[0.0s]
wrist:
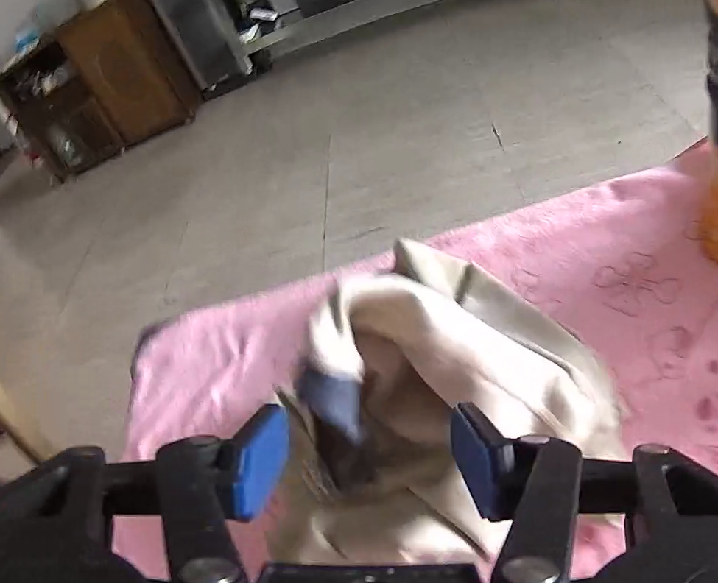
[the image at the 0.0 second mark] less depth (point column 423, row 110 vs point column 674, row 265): point column 674, row 265
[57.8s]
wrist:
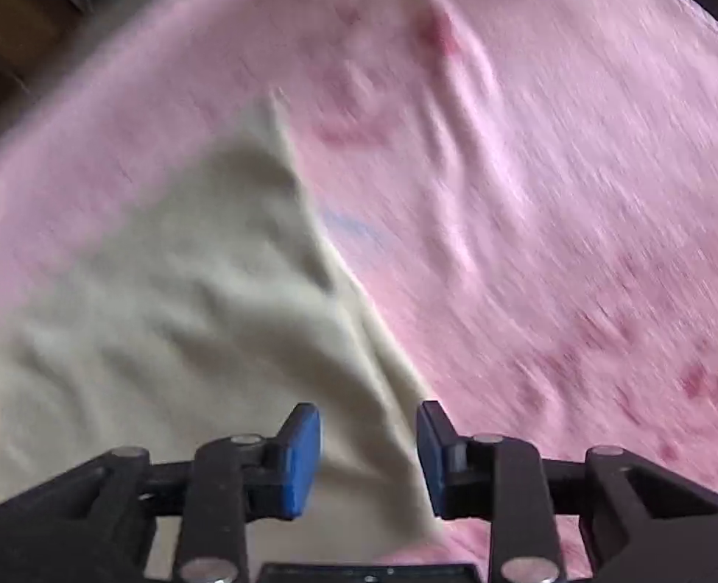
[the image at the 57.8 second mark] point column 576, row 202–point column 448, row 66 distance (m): 0.1
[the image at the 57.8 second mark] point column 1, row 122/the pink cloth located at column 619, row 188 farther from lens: point column 1, row 122
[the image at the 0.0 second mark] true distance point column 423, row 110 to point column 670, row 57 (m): 0.7
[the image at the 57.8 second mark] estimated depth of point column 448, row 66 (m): 0.3
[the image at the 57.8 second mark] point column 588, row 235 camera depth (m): 0.2
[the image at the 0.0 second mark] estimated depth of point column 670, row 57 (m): 1.3
